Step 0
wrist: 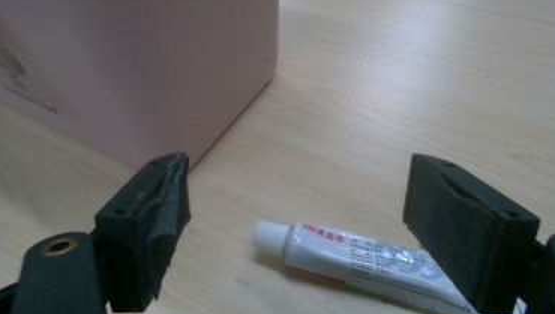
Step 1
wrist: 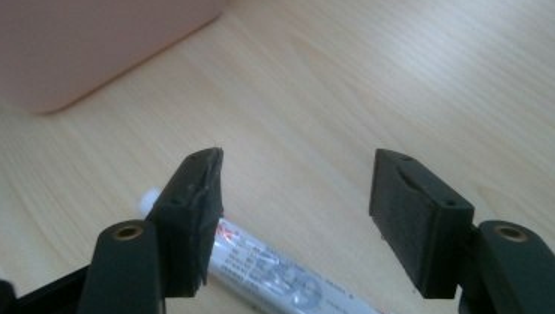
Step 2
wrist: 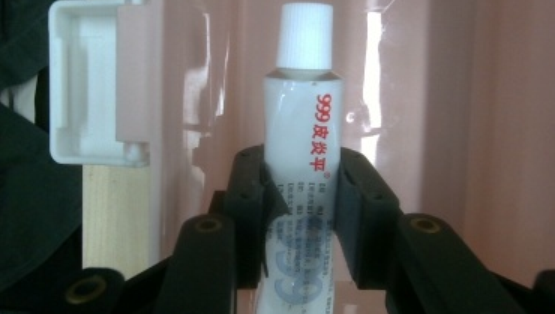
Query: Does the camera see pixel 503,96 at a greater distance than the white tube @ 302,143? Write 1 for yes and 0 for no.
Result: 1
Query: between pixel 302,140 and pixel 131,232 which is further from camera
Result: That's pixel 131,232.
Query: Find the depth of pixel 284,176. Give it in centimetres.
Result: That's 9.0 cm.
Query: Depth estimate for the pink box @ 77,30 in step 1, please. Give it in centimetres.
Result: Looks like 15.2 cm.
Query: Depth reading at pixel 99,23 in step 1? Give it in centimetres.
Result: I'd estimate 15.9 cm.
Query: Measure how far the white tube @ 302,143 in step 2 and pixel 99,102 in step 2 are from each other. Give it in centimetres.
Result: Just about 5.9 cm.
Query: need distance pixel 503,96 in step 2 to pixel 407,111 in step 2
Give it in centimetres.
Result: ~5.0 cm
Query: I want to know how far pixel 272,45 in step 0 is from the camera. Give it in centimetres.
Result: It's roughly 24.7 cm from the lens.
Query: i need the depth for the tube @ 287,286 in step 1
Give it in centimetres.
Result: 13.5 cm, roughly.
